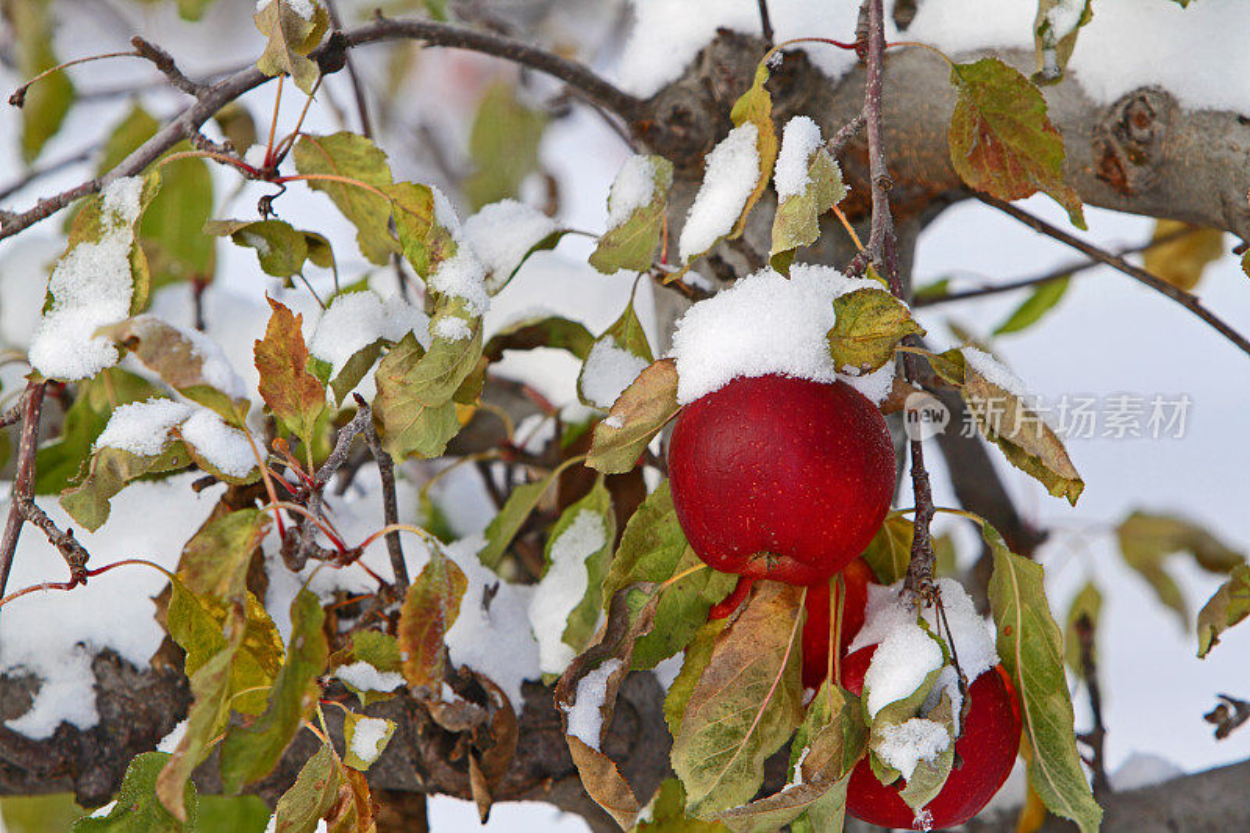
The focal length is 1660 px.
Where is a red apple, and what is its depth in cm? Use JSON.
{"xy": [780, 477], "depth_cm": 53.6}
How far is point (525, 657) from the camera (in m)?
0.753
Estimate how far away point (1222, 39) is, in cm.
65.9
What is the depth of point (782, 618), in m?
0.567
